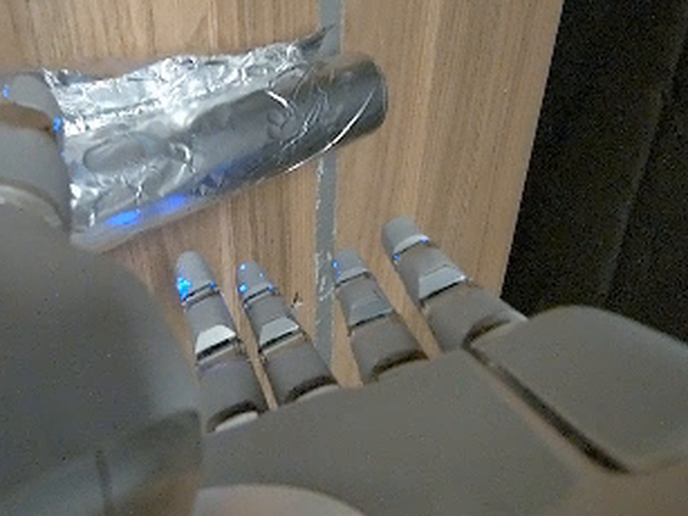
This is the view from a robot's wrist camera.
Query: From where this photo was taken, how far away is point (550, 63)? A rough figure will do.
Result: 47 centimeters
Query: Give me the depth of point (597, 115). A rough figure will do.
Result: 48 centimeters
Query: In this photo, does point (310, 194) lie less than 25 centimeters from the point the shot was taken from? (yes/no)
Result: no
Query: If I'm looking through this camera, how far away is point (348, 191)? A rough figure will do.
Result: 34 centimeters
